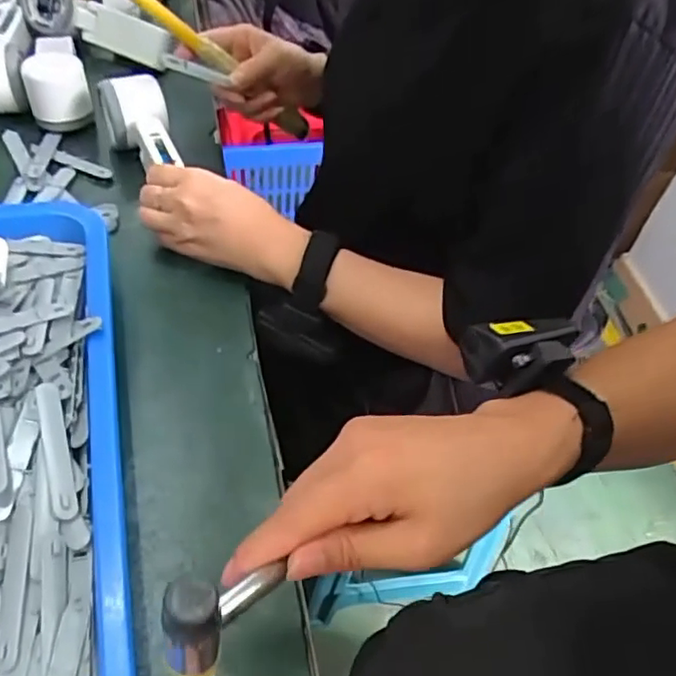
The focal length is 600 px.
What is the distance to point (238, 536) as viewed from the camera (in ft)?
1.228

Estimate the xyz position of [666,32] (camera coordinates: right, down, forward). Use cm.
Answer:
(17.4, -15.6, 38.0)

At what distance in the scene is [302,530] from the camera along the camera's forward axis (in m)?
0.263

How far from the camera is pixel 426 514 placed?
0.867ft

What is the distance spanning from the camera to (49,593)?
30.8cm

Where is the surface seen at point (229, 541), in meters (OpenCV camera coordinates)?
(-0.072, 0.135, 0.371)

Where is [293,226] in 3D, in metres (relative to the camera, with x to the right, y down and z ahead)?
(-0.038, -0.082, 0.506)

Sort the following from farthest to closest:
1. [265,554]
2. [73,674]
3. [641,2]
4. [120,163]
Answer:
[120,163], [641,2], [73,674], [265,554]

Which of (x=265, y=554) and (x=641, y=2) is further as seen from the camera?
(x=641, y=2)

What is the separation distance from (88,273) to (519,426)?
13.70 inches

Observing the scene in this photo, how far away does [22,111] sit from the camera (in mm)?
667

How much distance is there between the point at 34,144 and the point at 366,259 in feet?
1.218

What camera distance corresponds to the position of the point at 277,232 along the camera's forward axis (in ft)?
1.660

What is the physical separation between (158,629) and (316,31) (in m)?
1.182

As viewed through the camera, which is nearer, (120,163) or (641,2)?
(641,2)

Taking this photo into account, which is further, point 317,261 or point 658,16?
point 317,261

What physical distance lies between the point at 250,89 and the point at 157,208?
0.652 ft

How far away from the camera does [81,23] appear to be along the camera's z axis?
748 millimetres

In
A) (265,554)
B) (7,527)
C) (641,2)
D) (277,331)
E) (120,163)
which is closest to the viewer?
(265,554)

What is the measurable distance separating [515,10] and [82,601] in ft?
1.376

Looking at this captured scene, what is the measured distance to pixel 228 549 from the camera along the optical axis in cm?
36.7

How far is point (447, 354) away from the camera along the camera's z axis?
1.609 ft

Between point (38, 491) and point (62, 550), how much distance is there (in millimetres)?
43
